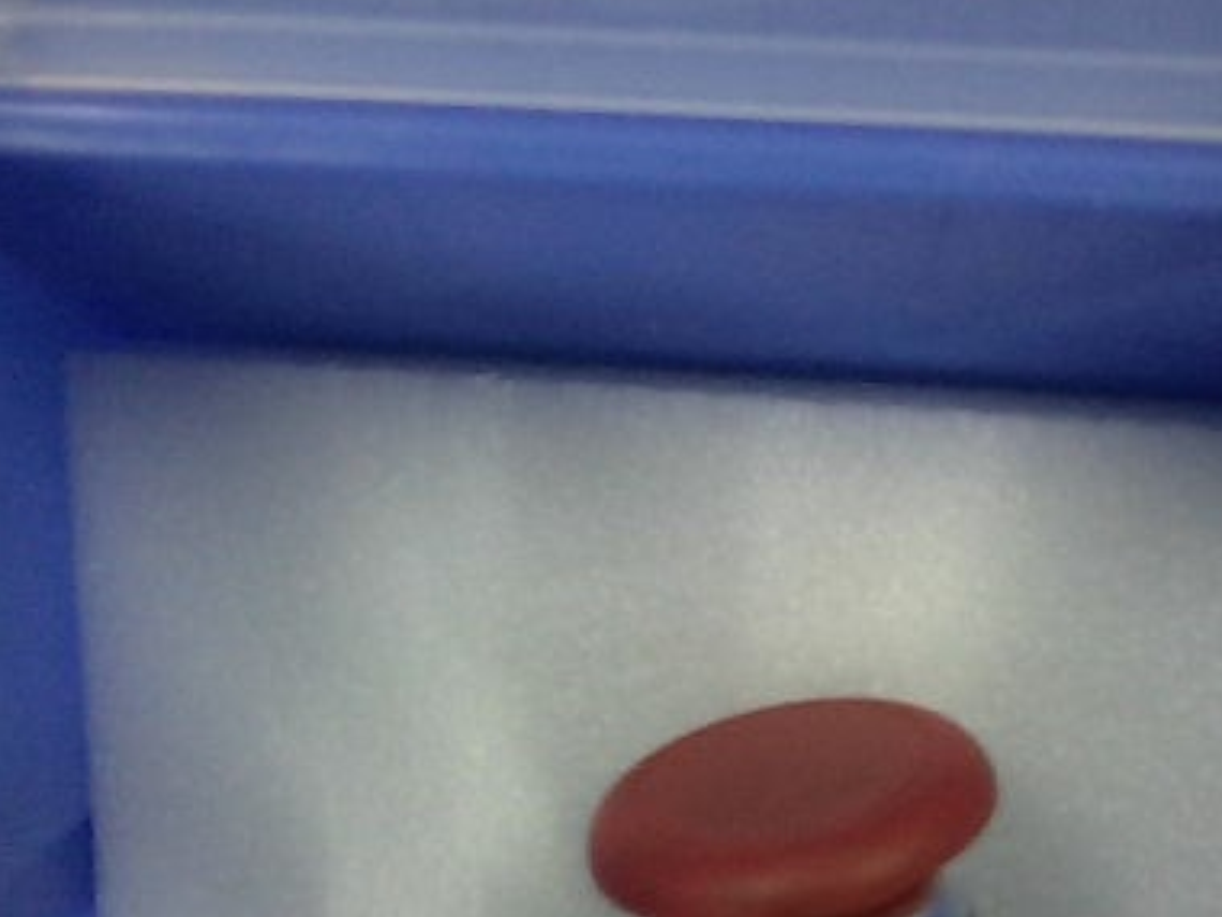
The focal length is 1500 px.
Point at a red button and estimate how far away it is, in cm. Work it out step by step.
Location: (789, 828)
Opposite edges: (594, 861), (994, 795)
Apparent size = √((994 − 594)² + (861 − 795)²) = 405 px
Physical size ≈ 4.2 cm
Distance from the camera = focal length × physical size / apparent size = 1500 × 4.2 / 405 = 15.6 cm
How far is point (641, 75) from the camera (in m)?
0.12
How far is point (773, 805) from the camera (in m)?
0.15
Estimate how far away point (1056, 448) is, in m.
0.15
